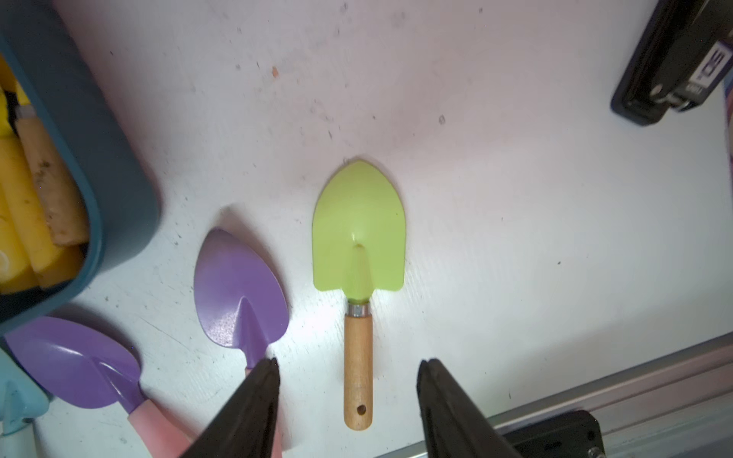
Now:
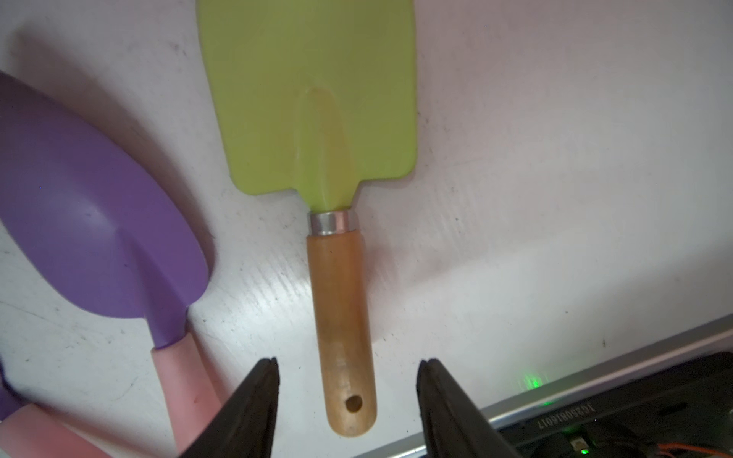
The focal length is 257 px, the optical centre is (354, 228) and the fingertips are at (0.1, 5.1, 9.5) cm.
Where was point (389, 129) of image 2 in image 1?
[391, 268]
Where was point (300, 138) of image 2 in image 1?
[349, 268]
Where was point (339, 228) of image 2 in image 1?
[362, 313]
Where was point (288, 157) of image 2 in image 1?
[342, 276]
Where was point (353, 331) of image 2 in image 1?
[365, 368]
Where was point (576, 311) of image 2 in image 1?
[491, 373]
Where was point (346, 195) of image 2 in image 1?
[366, 295]
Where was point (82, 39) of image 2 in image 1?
[255, 212]
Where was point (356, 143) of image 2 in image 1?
[375, 272]
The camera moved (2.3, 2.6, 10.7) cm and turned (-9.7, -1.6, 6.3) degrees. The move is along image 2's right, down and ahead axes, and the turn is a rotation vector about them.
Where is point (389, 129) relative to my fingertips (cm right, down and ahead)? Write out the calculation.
In image 1: (391, 268)
Lens distortion: small, but non-square pixels can throw off triangulation
Depth by eye: about 9.6 cm
Right of the camera: about 1.3 cm
Down from the camera: about -3.5 cm
From the fingertips = (right, down, depth) - fingertips = (1.3, -3.5, 9.6) - (0.1, 5.1, 9.5) = (1.2, -8.6, 0.1) cm
Would closing now pinch that exact spot? no
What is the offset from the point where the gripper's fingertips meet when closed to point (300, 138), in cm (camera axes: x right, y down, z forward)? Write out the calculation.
In image 1: (349, 268)
Lens distortion: small, but non-square pixels can throw off triangulation
Depth by eye: about 9.5 cm
Right of the camera: about -2.0 cm
Down from the camera: about -3.1 cm
From the fingertips = (right, down, depth) - fingertips = (-2.0, -3.1, 9.5) - (0.1, 5.1, 9.5) = (-2.1, -8.2, 0.0) cm
Would closing now pinch that exact spot? no
